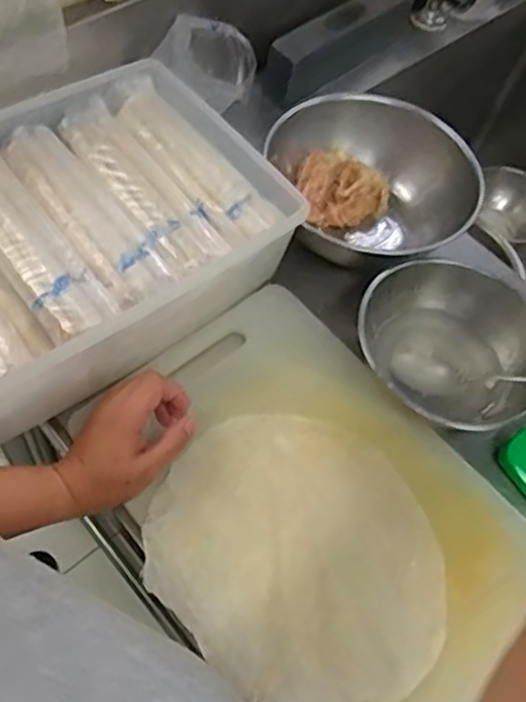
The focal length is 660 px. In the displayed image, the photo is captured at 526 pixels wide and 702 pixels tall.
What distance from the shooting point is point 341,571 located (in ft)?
1.738

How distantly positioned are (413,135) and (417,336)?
0.733 ft

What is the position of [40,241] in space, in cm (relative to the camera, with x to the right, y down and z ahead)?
(-19.4, -9.5, 55.5)

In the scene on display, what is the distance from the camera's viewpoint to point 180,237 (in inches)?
23.03

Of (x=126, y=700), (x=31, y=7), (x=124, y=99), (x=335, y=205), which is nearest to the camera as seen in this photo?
(x=126, y=700)

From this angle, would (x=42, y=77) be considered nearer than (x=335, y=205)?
Yes

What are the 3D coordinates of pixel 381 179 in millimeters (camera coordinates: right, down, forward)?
(127, -188, 733)

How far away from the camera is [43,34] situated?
0.577m

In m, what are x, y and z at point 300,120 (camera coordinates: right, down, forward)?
(0.039, -0.252, 0.724)

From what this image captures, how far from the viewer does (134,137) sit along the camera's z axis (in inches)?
25.09

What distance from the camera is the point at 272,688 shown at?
18.95 inches

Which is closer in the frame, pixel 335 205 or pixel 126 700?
pixel 126 700

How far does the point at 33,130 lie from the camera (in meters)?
0.622

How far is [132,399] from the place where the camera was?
50.3 cm

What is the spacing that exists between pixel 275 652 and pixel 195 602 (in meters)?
0.069

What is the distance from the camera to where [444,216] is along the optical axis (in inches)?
27.84

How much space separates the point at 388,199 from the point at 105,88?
12.92 inches

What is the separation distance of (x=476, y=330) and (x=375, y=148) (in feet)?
0.783

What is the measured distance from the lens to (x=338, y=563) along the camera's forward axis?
1.753ft

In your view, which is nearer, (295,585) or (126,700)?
(126,700)

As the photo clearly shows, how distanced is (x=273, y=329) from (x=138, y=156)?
21.3 centimetres

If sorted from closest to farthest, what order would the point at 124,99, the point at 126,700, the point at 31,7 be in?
1. the point at 126,700
2. the point at 31,7
3. the point at 124,99

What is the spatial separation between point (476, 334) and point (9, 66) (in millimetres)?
493
